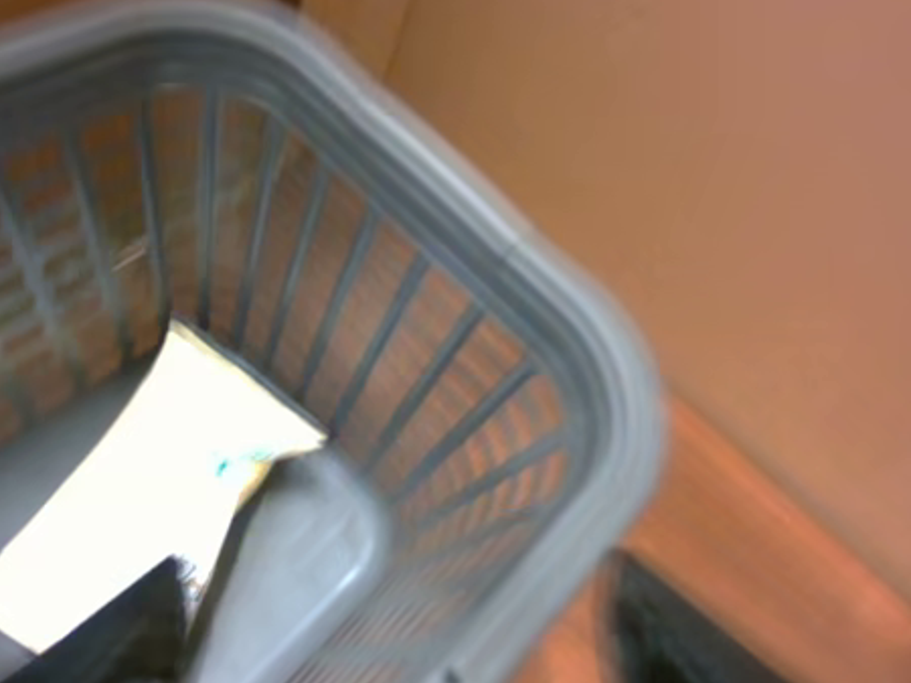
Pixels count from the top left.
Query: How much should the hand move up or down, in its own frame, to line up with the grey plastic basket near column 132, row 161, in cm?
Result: up by 1.0cm
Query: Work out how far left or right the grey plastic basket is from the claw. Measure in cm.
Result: left by 14.4cm
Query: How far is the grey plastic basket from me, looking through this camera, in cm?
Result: 34.7cm
